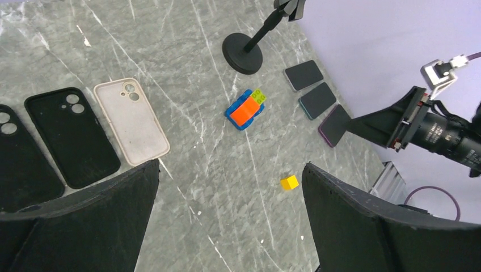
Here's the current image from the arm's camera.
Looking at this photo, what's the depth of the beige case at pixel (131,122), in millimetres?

approximately 418 mm

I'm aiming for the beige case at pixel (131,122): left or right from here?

left

